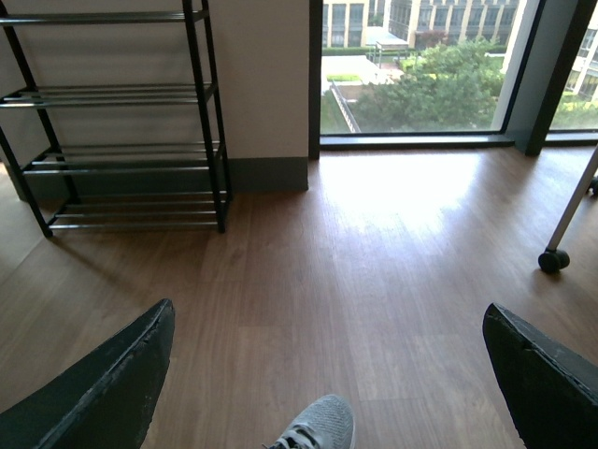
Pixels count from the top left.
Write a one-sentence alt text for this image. A grey shoe lies on a wood-look floor between two gripper fingers, with an empty black rack and a large window behind.
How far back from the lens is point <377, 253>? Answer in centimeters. 95.1 cm
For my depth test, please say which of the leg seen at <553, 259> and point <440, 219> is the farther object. Point <440, 219>
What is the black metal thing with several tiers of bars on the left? An empty rack
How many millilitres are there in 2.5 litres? 2,500 millilitres
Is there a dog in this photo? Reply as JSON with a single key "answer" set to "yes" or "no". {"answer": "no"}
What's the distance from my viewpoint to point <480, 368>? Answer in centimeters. 67.1 cm
